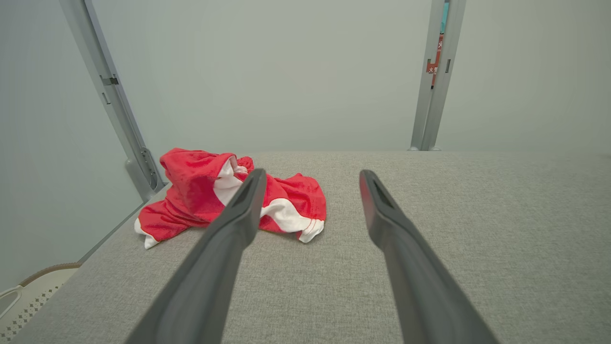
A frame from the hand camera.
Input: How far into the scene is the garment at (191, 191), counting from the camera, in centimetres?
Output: Roughly 26 centimeters.
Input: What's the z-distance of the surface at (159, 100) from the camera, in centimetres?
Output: About 78 centimeters from the camera.
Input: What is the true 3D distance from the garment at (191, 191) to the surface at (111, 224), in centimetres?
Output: The distance is about 68 centimeters.
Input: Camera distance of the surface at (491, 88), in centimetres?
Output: It's roughly 64 centimeters from the lens.
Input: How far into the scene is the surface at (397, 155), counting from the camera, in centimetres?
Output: About 44 centimeters from the camera.
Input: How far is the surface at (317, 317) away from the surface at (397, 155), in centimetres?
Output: About 33 centimeters, straight-line.
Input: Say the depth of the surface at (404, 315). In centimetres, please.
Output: Maybe 7 centimeters.
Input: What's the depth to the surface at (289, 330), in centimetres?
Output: Somewhere near 19 centimeters.
